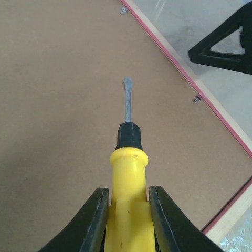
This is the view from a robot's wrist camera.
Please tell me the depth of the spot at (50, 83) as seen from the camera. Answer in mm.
approximately 222 mm

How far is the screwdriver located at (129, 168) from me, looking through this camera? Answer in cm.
approximately 9.0 cm

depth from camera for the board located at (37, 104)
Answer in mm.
approximately 207 mm

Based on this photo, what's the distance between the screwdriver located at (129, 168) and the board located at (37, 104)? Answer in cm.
approximately 15.3 cm

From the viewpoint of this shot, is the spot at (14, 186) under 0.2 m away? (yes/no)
yes

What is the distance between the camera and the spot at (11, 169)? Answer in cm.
approximately 17.3 cm

